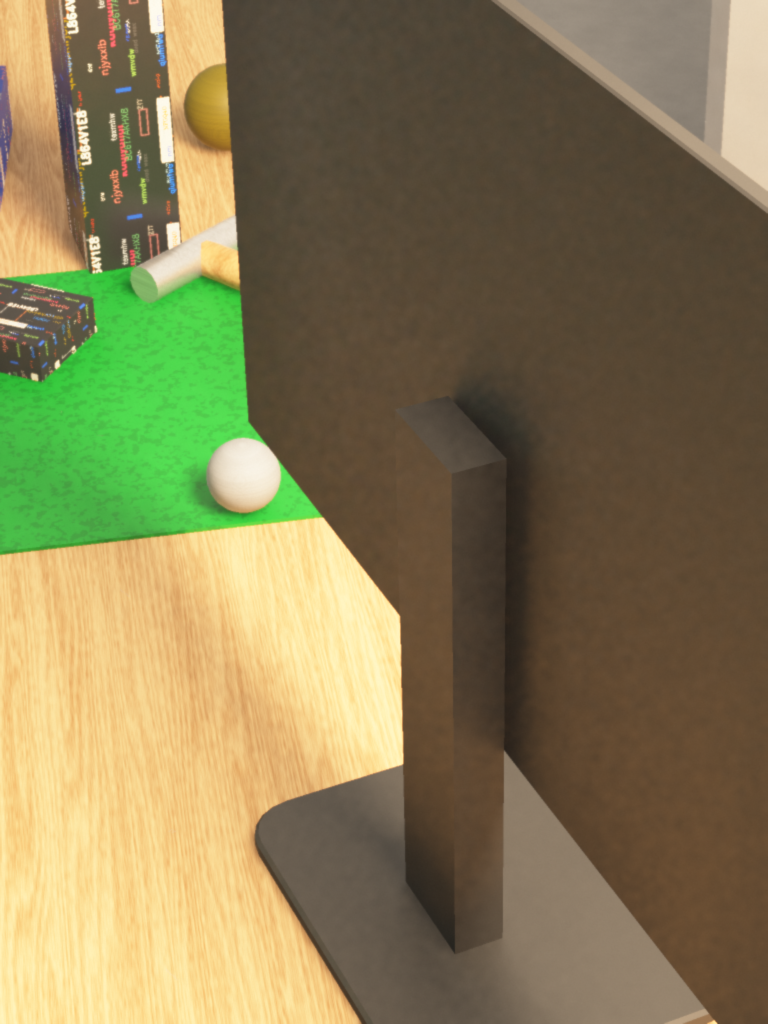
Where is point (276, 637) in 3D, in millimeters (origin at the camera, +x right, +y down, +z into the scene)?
(-60, 70, 1356)

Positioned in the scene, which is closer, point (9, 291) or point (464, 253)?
point (464, 253)

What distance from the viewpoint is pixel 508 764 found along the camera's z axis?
1.246 m

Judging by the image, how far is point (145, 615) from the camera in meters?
1.376

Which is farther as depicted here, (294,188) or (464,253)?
(294,188)

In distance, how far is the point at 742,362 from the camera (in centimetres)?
79.0

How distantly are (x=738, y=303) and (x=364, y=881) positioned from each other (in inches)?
18.95

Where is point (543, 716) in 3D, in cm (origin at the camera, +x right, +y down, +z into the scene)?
(6.8, 8.7, 102.8)

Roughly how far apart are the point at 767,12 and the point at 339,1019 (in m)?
2.232

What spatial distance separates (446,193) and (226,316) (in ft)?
2.244

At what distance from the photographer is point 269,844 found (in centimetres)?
120.0

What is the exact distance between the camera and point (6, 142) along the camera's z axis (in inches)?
72.98

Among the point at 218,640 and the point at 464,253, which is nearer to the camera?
the point at 464,253

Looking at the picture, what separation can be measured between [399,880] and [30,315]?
0.580m

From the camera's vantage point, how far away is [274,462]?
56.66 inches

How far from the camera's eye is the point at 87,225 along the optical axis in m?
1.684

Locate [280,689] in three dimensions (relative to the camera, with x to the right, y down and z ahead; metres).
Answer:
(-0.056, 0.097, 1.317)

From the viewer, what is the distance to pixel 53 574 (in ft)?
4.630

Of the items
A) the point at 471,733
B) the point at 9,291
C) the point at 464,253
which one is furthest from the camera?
the point at 9,291

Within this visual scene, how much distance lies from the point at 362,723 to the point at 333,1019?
0.215 metres

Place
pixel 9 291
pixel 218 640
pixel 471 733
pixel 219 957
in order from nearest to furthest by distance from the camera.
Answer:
pixel 471 733 → pixel 219 957 → pixel 218 640 → pixel 9 291

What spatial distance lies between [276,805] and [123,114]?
609mm

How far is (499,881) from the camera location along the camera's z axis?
1.121 m
